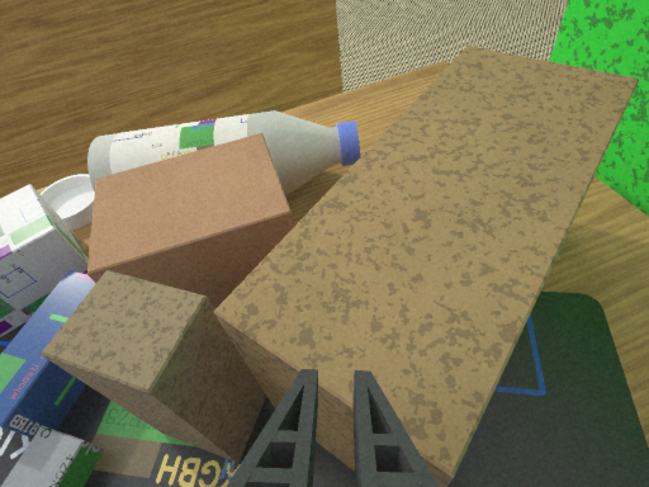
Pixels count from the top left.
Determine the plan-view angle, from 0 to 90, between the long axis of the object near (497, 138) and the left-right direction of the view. 54 deg
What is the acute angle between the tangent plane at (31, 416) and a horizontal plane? 90 deg
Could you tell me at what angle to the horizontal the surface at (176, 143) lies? 21 deg
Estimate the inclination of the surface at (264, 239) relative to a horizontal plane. 90 deg
